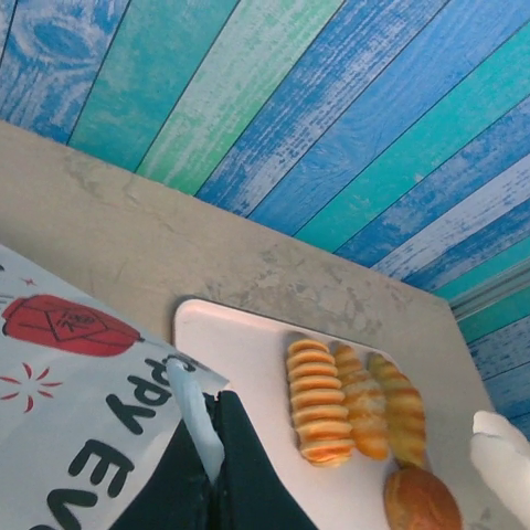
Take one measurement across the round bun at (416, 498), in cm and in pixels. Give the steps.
Real size ≈ 7.7 cm
Endpoints: (384, 498), (453, 498)
Apparent size = 453 - 384 = 69 px
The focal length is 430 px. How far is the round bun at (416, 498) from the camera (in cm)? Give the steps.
Distance from the camera = focal length · real size / apparent size = 430 · 7.7 / 69 = 48.0 cm
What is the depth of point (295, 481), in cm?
43.7
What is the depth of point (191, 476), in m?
0.061
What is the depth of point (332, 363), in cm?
52.0
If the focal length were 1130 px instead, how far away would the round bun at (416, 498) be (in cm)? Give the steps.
Distance from the camera = focal length · real size / apparent size = 1130 · 7.7 / 69 = 126.1 cm
